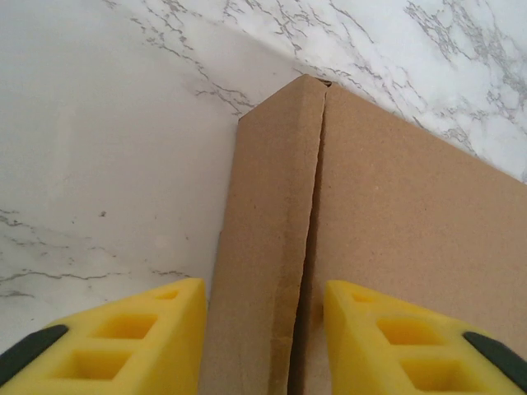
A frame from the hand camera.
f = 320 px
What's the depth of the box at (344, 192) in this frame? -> approx. 10.3 cm
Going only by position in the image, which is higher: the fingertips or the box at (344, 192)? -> the box at (344, 192)
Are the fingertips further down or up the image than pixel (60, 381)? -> up
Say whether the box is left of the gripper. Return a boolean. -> false
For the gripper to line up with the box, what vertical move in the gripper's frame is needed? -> up by 2.3 cm
